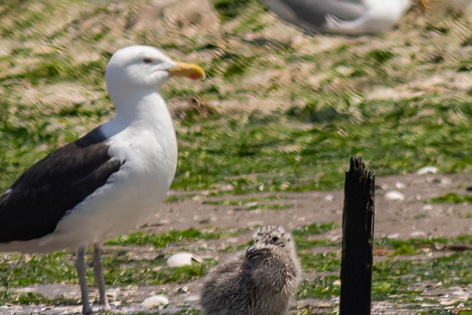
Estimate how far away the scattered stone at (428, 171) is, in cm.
2164.1
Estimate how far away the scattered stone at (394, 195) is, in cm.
1979.7
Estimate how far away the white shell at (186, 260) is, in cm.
1635.9
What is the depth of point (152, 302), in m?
14.32
